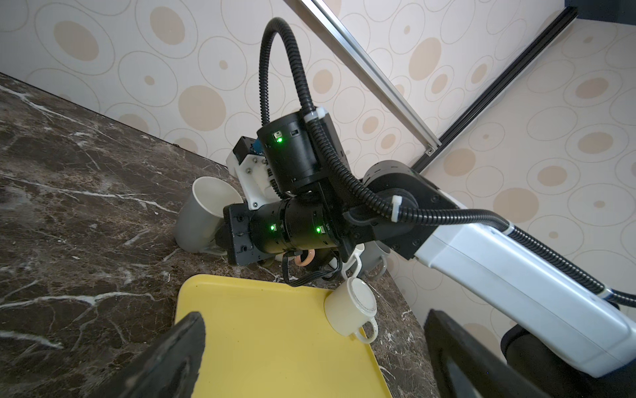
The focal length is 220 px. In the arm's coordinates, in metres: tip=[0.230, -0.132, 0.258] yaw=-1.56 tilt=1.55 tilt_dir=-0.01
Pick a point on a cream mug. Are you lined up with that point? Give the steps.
Cream mug: pixel (351, 307)
Where the gripper would land if it went straight down: below the image
Offset right in the image ≈ 0.238 m
Offset up in the image ≈ 0.229 m
Image right, in the arm's axes = (cos(yaw), sin(yaw)) = (cos(-1.56), sin(-1.56)) = (0.011, -1.000)
Image up, in the arm's axes = (-sin(yaw), cos(yaw)) = (1.000, 0.011)
Move = offset right * image right + offset up * image up = 0.238 * (0.011, -1.000) + 0.229 * (1.000, 0.011) = (0.232, -0.235) m
Target = tip + move = (0.230, -0.132) + (0.232, -0.235) = (0.462, -0.367) m
Distance to move = sqrt(0.232^2 + (-0.235)^2) = 0.330 m
Lined up (within 0.02 m)? 0.330 >= 0.02, so no
